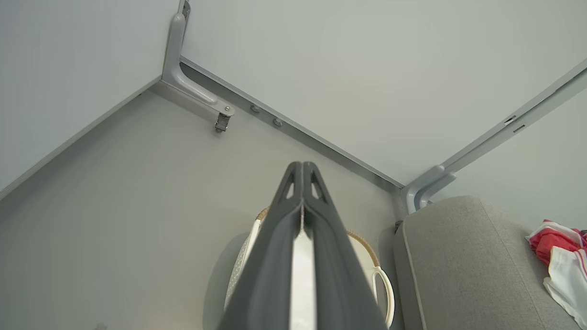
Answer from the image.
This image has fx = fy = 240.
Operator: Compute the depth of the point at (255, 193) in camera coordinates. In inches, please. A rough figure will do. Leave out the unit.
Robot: 25
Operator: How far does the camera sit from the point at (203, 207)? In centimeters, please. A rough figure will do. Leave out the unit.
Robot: 54
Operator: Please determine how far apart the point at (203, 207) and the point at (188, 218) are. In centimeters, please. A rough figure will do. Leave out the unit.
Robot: 4
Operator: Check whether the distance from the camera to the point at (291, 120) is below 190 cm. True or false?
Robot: True.
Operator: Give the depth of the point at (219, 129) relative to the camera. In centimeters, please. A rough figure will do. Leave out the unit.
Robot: 66
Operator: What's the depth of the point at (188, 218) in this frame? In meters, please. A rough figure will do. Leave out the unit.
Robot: 0.51
